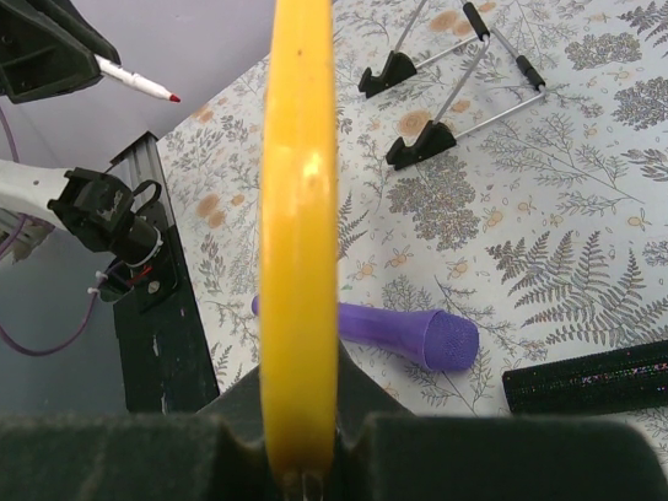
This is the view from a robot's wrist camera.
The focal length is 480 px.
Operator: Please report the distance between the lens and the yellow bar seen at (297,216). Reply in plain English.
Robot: The distance between the lens and the yellow bar seen at (297,216) is 60 millimeters.
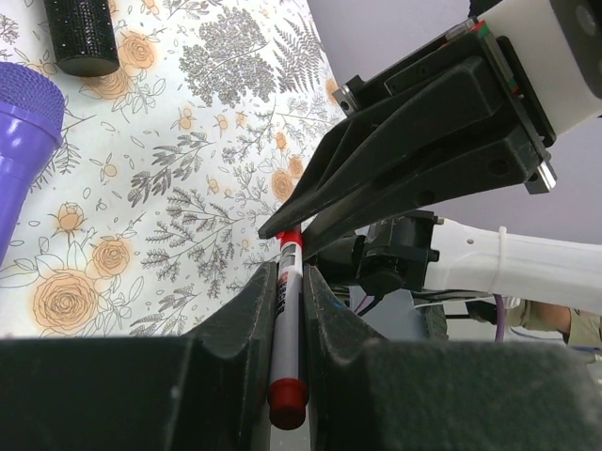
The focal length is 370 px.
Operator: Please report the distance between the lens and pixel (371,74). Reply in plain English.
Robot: The distance between the lens and pixel (371,74) is 598 millimeters.
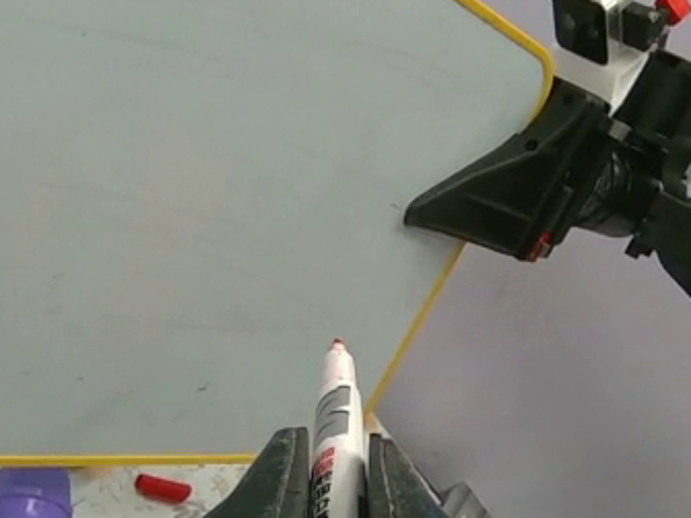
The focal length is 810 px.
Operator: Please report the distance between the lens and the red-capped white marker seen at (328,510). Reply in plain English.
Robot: The distance between the lens and the red-capped white marker seen at (328,510) is 117 millimeters.
